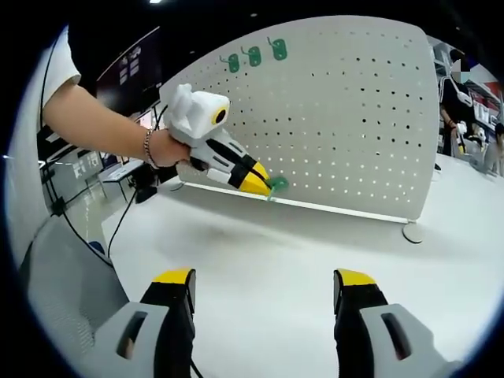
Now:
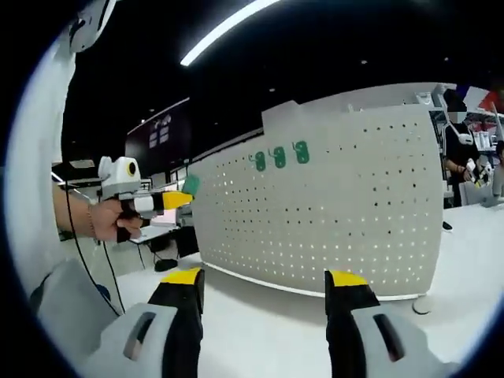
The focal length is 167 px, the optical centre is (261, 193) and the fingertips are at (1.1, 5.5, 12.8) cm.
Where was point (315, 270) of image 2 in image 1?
[299, 183]
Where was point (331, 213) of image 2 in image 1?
[314, 123]
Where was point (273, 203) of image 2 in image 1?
[249, 105]
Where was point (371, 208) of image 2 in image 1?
[358, 124]
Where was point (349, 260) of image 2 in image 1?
[332, 177]
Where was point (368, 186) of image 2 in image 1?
[356, 100]
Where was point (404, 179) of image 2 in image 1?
[397, 102]
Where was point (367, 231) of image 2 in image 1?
[353, 149]
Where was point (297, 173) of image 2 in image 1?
[274, 71]
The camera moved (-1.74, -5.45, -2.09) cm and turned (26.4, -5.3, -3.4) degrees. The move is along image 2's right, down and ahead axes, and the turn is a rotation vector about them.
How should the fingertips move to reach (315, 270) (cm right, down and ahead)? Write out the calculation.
Same point in image 1: (299, 183)
Lens distortion: too large to triangulate
Depth by eye ~ 31.6 cm
Right of the camera ~ 11.5 cm
Down from the camera ~ 16.4 cm
From the fingertips = (right, down, depth) - fingertips = (11.5, 16.4, 31.6) - (1.1, 5.5, 12.8) = (10.4, 10.9, 18.8) cm
Between the fingers? no
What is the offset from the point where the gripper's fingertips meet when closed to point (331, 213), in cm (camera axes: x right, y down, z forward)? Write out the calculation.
Same point in image 1: (314, 123)
Lens distortion: too large to triangulate
Depth by eye ~ 29.1 cm
Right of the camera ~ 13.1 cm
Down from the camera ~ 3.6 cm
From the fingertips = (right, down, depth) - fingertips = (13.1, 3.6, 29.1) - (1.1, 5.5, 12.8) = (12.0, -1.9, 16.3) cm
Between the fingers? no
